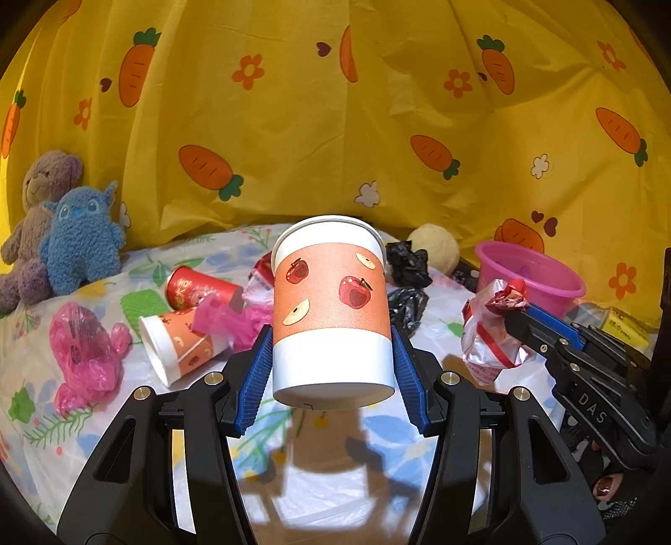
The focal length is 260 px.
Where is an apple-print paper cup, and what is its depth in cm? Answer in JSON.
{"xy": [331, 332], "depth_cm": 9.4}
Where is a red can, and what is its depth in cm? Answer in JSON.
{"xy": [187, 286], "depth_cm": 25.9}
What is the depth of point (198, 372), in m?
0.217
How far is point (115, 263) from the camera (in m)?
0.344
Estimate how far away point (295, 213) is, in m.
0.552
